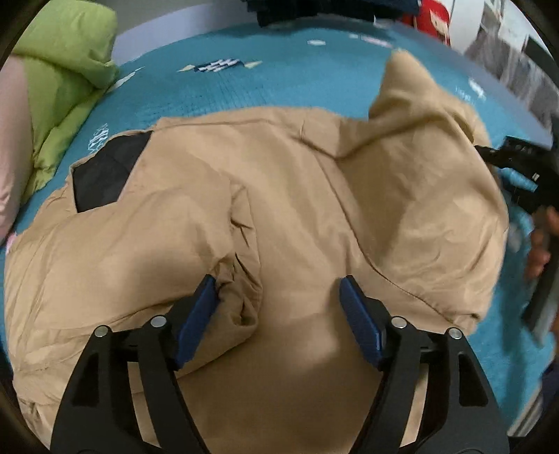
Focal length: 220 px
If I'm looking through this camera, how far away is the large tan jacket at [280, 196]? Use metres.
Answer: Roughly 0.141 m.
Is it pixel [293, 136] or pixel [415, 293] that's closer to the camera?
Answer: Pixel [415, 293].
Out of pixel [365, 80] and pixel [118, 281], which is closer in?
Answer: Pixel [118, 281].
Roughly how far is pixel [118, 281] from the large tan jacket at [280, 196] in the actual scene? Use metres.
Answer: Roughly 0.121 m.
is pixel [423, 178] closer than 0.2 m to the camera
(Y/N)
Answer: Y.
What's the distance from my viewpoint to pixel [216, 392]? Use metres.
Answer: Roughly 0.086 m.
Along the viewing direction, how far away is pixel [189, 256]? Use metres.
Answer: Roughly 0.116 m.
